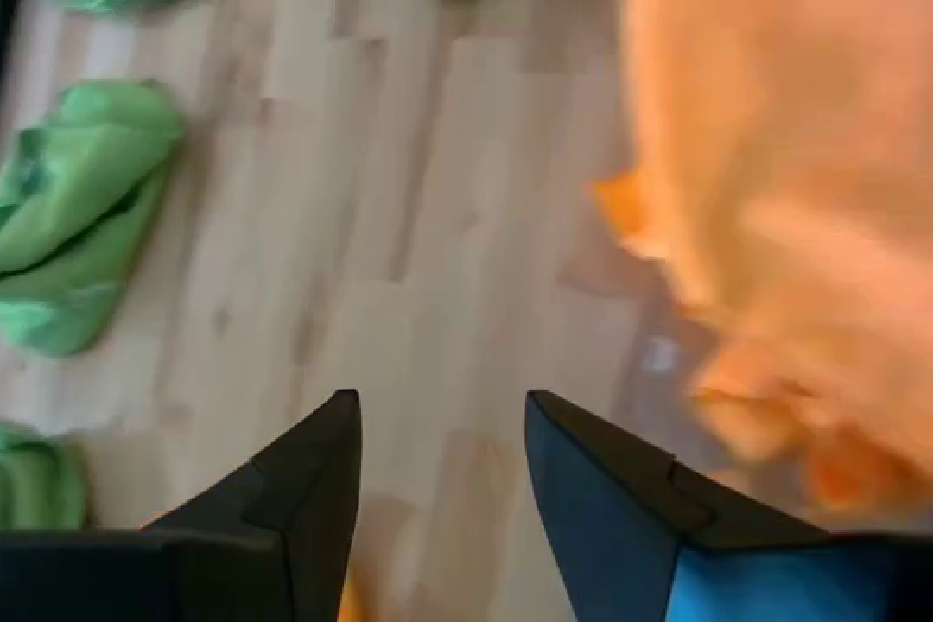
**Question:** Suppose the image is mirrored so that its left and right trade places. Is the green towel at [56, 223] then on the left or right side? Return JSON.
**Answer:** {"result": "right"}

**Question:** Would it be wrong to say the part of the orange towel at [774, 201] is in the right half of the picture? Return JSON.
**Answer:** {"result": "no"}

